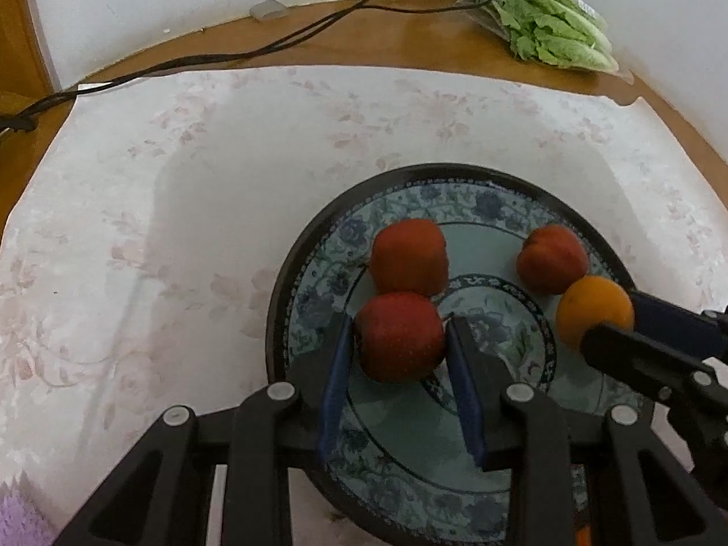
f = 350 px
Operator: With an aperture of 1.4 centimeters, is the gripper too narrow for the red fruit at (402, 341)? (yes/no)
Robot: yes
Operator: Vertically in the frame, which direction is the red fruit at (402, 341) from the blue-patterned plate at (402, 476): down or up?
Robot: up
